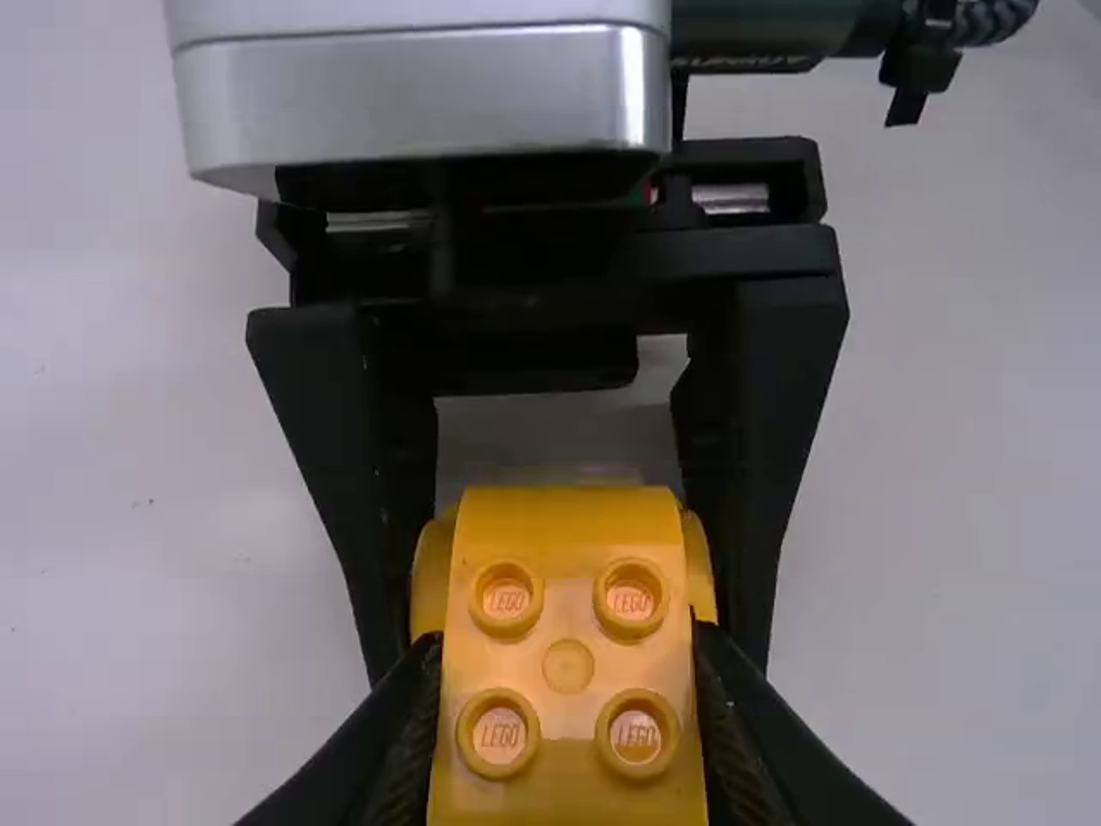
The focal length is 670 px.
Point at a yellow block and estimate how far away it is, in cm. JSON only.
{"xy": [568, 701], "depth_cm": 8.0}
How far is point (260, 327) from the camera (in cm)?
10.5
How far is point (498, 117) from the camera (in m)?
0.060
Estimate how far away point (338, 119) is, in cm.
6.0
